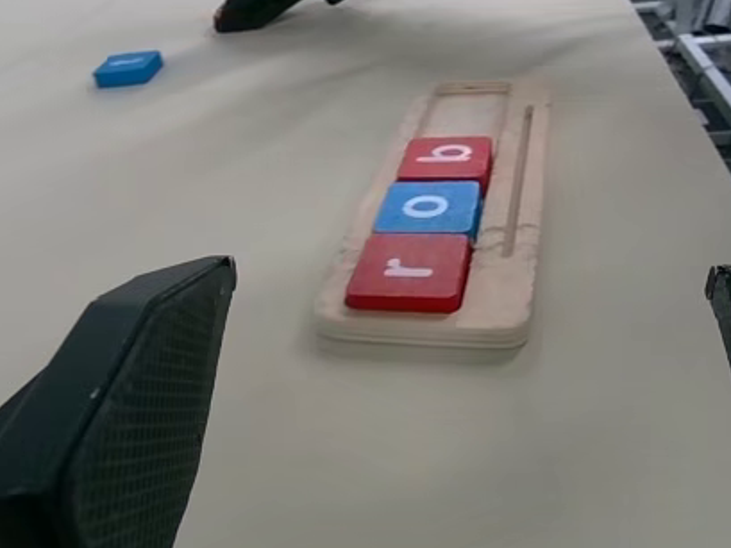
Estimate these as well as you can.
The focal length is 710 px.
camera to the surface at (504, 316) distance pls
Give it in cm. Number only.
17.9
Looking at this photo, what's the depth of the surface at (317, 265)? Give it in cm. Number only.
23.3
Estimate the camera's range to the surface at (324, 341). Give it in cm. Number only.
20.1
